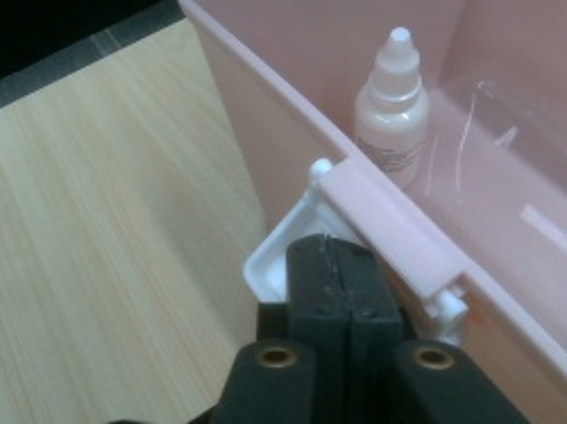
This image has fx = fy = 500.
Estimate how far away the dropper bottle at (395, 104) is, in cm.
20.3
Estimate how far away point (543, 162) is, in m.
0.24
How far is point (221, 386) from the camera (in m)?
0.21
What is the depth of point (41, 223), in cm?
25.8
